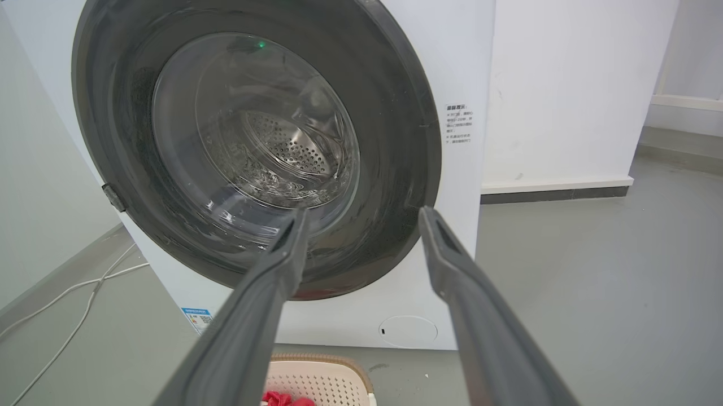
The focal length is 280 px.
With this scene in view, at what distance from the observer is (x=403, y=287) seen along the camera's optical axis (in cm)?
49.8

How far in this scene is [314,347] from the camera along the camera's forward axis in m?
0.641

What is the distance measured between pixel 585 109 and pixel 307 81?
886mm

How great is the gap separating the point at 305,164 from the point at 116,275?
43.26 inches

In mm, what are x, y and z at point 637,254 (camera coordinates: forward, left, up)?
(721, -755, -145)

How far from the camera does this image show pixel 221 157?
0.456m

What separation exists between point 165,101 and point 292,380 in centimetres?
50.0

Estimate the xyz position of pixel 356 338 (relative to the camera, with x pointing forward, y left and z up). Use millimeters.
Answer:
(600, 4, -297)

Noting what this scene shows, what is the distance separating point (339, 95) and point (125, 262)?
1282 mm

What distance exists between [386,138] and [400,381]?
499 millimetres

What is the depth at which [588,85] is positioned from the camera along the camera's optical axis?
782 millimetres

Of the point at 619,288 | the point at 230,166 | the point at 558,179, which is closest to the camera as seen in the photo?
the point at 230,166

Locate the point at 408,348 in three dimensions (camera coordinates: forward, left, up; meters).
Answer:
(0.616, -0.111, -0.329)

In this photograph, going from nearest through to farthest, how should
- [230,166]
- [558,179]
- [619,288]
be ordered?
[230,166], [619,288], [558,179]

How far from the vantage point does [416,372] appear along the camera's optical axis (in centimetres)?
56.9

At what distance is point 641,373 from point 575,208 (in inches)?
22.99

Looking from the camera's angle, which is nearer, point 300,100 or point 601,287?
point 300,100

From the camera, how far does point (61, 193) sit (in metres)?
1.018

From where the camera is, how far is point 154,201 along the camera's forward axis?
44.0cm

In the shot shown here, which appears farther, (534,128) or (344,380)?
(534,128)

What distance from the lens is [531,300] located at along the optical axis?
2.185 feet

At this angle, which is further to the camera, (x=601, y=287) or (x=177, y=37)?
(x=601, y=287)

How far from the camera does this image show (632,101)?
783 mm
